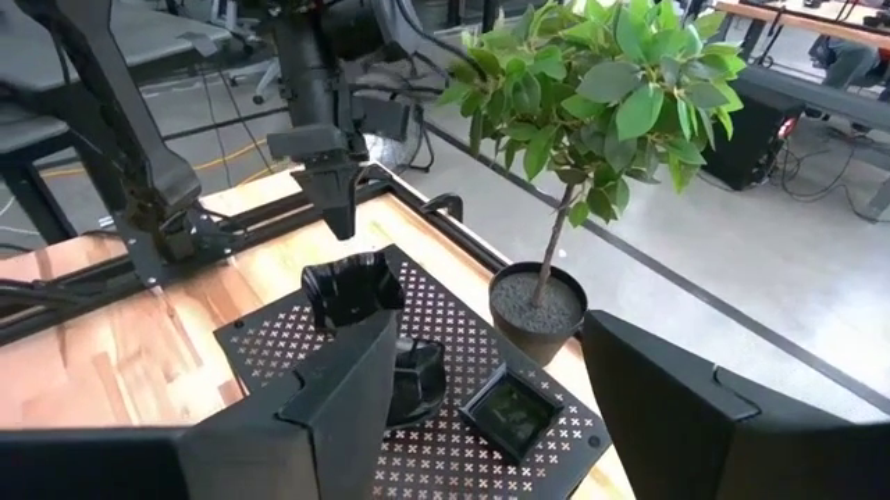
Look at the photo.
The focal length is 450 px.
* **the round black plant pot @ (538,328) above/below tool axis (wrist cam):** 215 mm down.
* **forward distance from the jaw tips along the gripper's axis to the round black plant pot:** 367 mm.
* **the round black plant pot side relative to gripper (left/right):** Right.
